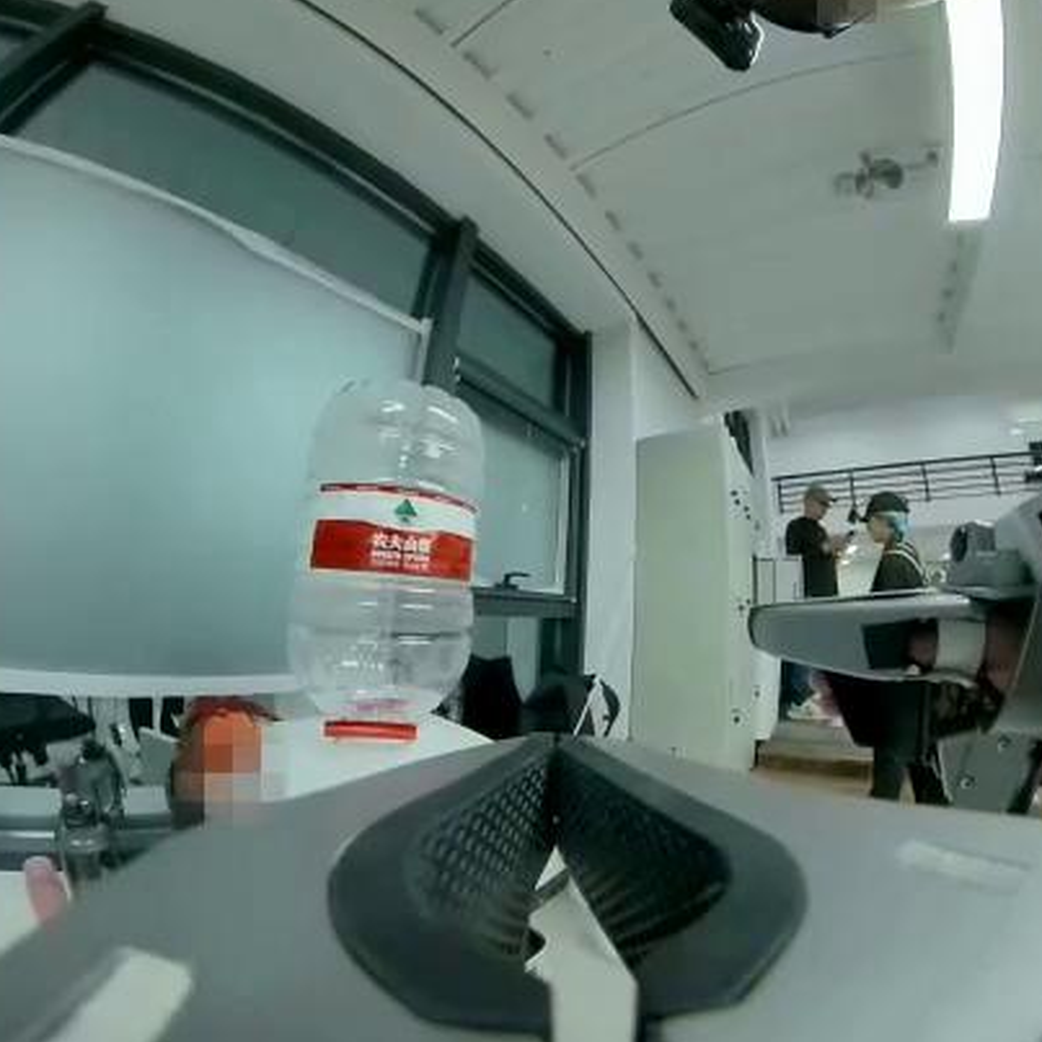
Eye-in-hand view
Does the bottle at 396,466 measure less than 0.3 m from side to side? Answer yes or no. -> Yes.
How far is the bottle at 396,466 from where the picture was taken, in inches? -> 16 in.
